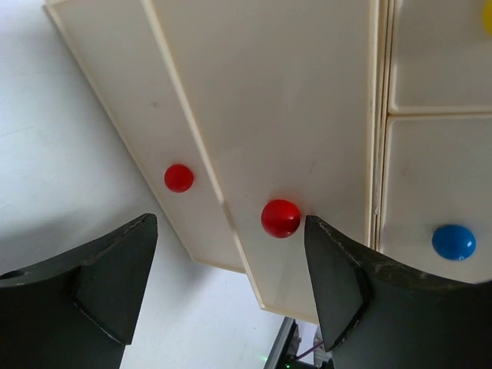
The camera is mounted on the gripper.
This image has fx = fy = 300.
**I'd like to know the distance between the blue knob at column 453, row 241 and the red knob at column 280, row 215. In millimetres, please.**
91

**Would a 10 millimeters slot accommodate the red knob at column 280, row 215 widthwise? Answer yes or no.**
No

